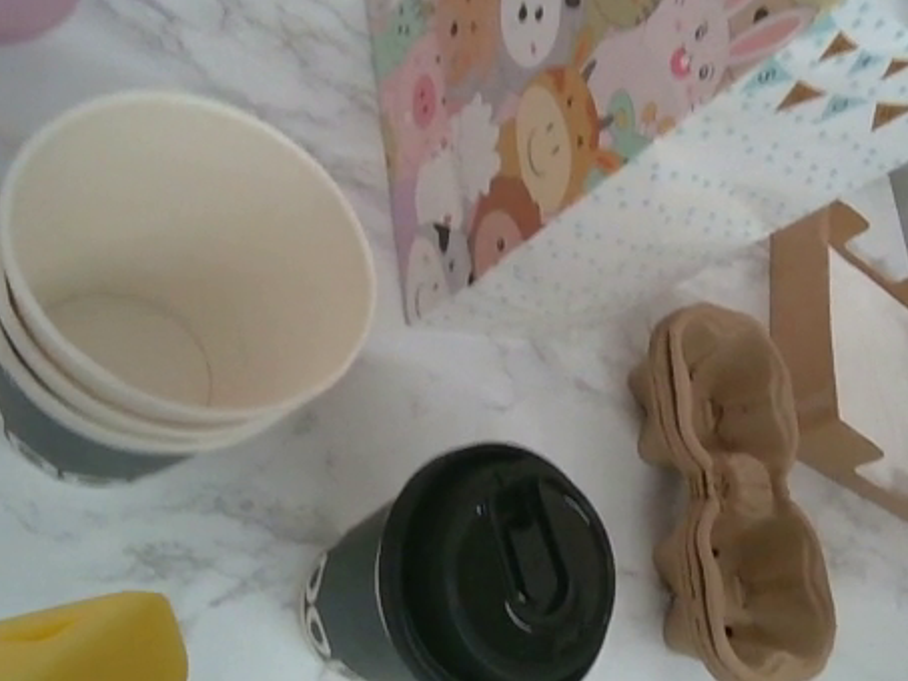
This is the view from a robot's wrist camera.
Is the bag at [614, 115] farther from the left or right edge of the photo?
Left.
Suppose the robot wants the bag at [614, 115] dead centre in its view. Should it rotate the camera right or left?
Right.
